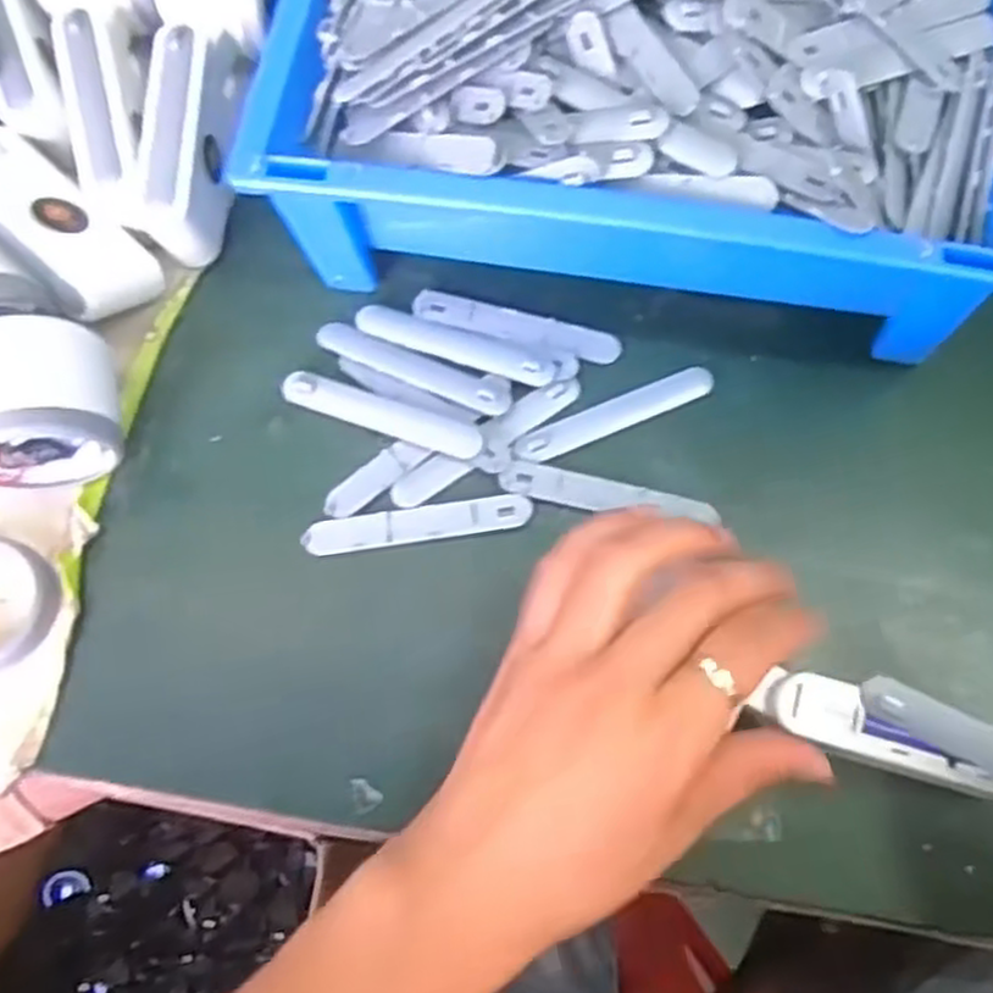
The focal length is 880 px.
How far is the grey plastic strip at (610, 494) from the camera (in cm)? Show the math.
Opposite edges: (500, 472), (722, 523)
Real span: about 9.8 cm
Span in the image = sqrt((722 - 500)^2 + (523 - 472)^2) = 228 px
Distance from the camera = focal length * real span / span in the image = 880 * 9.8 / 228 = 37.8 cm
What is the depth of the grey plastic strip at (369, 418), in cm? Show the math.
Opposite edges: (281, 384), (482, 447)
Real span: about 9.3 cm
Span in the image = sqrt((482 - 281)^2 + (447 - 384)^2) = 211 px
Distance from the camera = focal length * real span / span in the image = 880 * 9.3 / 211 = 38.8 cm
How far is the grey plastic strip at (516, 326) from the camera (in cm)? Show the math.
Opposite edges: (414, 299), (621, 353)
Real span: about 9.9 cm
Span in the image = sqrt((621 - 414)^2 + (353 - 299)^2) = 214 px
Distance from the camera = focal length * real span / span in the image = 880 * 9.9 / 214 = 40.7 cm
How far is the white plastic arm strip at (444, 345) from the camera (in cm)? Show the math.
Opposite edges: (357, 314), (555, 374)
Real span: about 9.4 cm
Span in the image = sqrt((555 - 357)^2 + (374 - 314)^2) = 207 px
Distance from the camera = focal length * real span / span in the image = 880 * 9.4 / 207 = 40.0 cm
